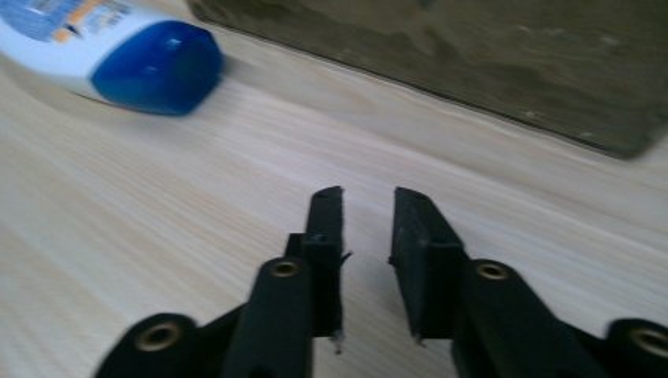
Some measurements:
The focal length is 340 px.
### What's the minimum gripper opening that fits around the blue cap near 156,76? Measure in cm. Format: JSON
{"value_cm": 5.4}

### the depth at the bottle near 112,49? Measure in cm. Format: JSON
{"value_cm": 16.0}

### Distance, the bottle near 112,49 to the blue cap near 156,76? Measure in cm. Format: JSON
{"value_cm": 2.5}

